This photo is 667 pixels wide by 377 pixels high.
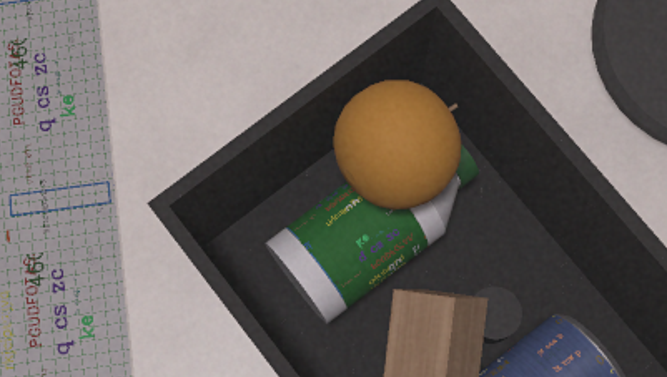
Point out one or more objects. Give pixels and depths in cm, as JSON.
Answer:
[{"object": "cap", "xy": [499, 314], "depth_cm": 61.7}, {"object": "bottle", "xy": [360, 243], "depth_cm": 59.2}]

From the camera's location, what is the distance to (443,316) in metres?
0.516

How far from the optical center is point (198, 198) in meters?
0.566

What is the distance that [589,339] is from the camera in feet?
1.879

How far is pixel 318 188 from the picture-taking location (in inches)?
26.15

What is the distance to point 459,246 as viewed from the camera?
0.653 metres

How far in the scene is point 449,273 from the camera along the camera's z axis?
0.649 metres

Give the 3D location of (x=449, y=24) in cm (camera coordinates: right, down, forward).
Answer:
(6.4, -9.0, 56.8)

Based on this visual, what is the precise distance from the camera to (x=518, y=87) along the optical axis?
55.6cm

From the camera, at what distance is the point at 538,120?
1.808 feet

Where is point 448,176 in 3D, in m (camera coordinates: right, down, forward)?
(0.062, -0.006, 0.554)
